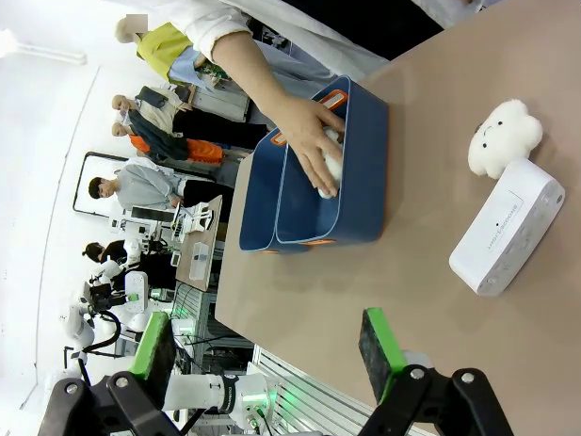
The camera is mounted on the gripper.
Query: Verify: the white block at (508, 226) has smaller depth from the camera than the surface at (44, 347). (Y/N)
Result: Y
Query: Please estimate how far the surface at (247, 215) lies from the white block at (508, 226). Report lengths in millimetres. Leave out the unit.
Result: 617
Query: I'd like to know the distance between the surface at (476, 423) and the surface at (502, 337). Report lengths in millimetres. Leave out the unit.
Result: 316
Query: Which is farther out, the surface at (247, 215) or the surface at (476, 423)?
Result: surface at (247, 215)
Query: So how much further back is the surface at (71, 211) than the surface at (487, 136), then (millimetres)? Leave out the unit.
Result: 2802
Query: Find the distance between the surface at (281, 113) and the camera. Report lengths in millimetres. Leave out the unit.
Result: 577
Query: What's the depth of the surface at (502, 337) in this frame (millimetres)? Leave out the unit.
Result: 311
